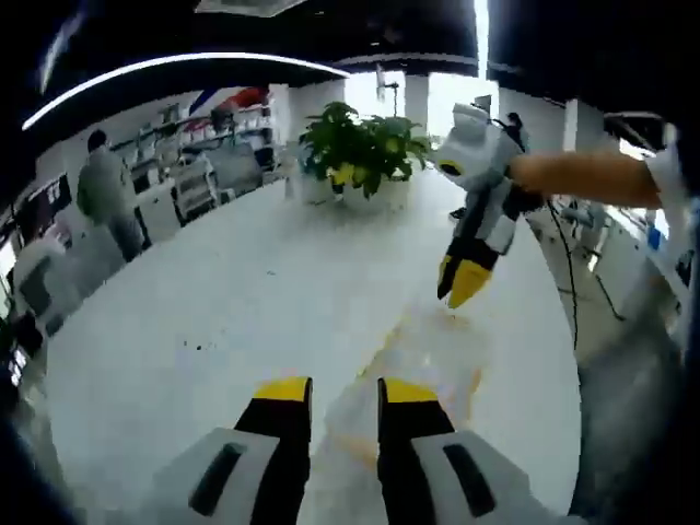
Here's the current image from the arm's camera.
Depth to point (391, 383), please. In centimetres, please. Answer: 9.8 cm
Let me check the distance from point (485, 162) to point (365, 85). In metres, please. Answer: 6.017 m
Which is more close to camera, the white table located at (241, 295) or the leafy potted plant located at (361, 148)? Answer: the white table
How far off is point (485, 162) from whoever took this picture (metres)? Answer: 0.164 m
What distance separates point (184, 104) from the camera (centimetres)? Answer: 335.8 cm
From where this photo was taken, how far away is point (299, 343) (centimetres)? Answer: 32.5 cm
